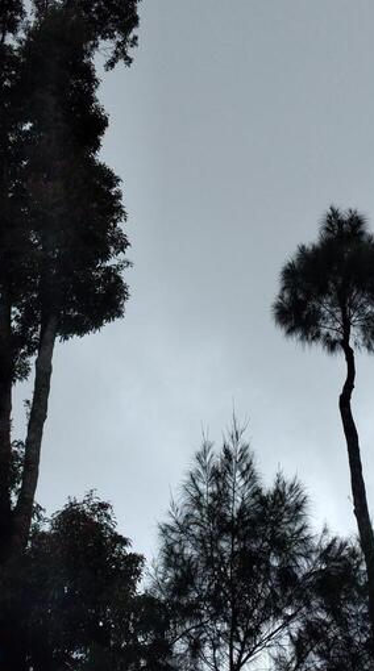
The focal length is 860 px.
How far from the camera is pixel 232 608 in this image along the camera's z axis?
1418 centimetres

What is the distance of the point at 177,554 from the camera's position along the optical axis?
15.0 meters

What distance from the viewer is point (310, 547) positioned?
14.8 meters

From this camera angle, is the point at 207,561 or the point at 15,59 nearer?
the point at 207,561

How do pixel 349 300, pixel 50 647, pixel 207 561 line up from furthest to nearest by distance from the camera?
1. pixel 349 300
2. pixel 207 561
3. pixel 50 647

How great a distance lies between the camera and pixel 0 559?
1285 centimetres

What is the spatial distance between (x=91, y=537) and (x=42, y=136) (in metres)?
8.67

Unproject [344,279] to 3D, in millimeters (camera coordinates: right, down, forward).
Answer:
(3195, -1135, 17389)

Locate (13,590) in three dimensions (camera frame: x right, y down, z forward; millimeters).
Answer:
(-2396, 3530, 11976)

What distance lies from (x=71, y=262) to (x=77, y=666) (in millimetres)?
7487

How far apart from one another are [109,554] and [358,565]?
419 cm

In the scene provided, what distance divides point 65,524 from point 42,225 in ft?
19.3

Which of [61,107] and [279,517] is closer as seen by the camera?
[279,517]

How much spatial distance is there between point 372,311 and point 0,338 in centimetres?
728

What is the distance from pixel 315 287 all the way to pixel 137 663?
26.7 feet

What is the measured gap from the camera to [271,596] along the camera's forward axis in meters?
14.3

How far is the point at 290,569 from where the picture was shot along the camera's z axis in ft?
47.9

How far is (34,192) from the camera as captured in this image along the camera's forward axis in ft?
53.7

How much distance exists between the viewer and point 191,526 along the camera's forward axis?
1516 cm

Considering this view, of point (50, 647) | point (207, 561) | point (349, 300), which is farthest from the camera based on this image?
point (349, 300)

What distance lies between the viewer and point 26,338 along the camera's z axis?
56.7 feet

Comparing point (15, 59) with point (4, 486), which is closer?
point (4, 486)

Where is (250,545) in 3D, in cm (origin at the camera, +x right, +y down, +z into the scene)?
(110, 362, 1474)
